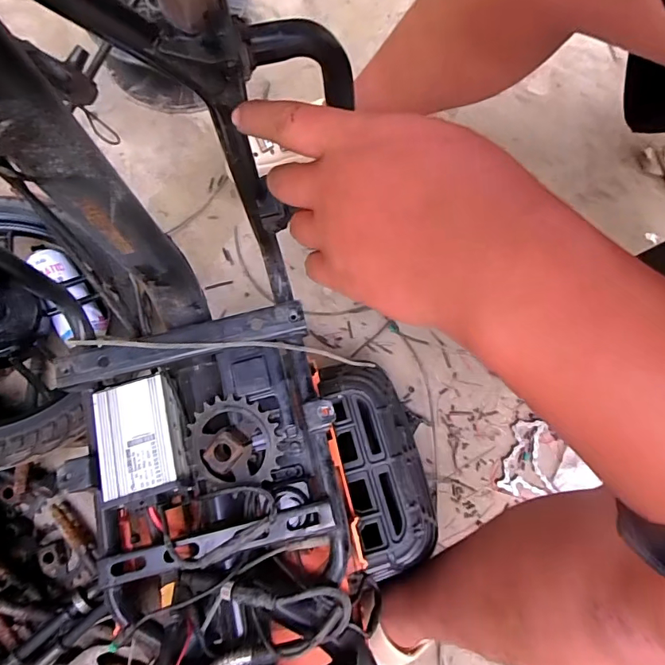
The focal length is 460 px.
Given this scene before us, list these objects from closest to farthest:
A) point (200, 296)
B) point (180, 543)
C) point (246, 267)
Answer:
point (180, 543), point (200, 296), point (246, 267)

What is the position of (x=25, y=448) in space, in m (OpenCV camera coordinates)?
(-0.367, 0.138, 0.547)

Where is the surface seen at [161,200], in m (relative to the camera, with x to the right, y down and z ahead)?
(-0.285, -0.220, 0.763)

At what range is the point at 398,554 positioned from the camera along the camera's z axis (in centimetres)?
44.6

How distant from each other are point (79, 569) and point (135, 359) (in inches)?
16.25

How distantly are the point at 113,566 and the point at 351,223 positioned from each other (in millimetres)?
364

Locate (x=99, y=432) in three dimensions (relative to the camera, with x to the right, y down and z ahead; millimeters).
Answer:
(-208, 89, 409)

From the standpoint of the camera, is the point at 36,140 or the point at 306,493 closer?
the point at 36,140

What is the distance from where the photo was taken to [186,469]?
16.17 inches

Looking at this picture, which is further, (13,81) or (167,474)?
(167,474)

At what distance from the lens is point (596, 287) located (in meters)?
0.143

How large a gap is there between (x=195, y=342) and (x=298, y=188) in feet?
0.767

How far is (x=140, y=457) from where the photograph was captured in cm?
39.6

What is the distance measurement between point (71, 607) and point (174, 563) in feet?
1.074

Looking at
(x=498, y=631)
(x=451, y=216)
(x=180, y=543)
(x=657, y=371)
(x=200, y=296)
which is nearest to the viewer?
(x=657, y=371)

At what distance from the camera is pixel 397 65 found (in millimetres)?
509

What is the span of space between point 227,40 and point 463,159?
0.134m

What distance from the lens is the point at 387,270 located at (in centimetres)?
18.1

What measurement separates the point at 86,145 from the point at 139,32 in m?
0.074

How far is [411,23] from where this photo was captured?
0.490 m

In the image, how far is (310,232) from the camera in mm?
226

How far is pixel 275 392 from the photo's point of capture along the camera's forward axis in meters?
0.412

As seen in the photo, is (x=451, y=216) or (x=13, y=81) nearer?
(x=451, y=216)
